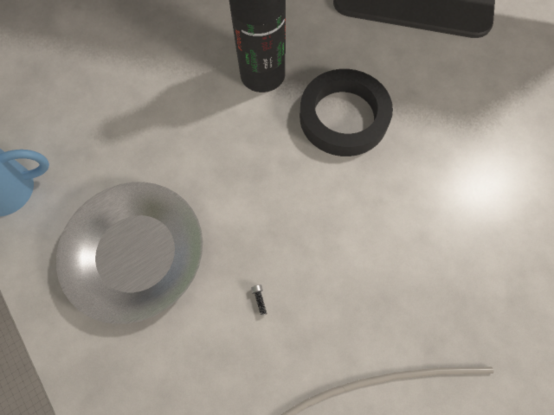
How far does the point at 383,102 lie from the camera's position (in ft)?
1.68

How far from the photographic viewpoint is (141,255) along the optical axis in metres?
0.47

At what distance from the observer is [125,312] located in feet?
1.42

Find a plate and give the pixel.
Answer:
[129,252]

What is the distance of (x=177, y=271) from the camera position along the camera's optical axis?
0.46 m

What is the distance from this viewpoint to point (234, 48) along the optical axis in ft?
1.88

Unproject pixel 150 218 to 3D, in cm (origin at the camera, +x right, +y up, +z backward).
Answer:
(-14.6, -1.2, -48.3)

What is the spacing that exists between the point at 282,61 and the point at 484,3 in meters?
0.31

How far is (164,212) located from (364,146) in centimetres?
24.6

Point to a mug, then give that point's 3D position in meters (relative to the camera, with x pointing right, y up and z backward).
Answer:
(18, 178), at (-0.292, 0.033, -0.475)

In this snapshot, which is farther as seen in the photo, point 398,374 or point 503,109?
point 503,109

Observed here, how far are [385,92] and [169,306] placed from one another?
35.4 centimetres

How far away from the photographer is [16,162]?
1.582 ft

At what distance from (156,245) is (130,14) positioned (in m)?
0.35

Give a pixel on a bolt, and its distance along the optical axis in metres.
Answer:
[259, 298], 0.444 metres

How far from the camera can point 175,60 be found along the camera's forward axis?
0.57m

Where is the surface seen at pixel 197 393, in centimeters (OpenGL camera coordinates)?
(-7.9, -18.6, -42.1)

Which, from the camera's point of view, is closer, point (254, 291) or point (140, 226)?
point (254, 291)

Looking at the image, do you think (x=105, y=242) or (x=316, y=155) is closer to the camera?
(x=105, y=242)

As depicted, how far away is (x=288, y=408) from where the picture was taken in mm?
415
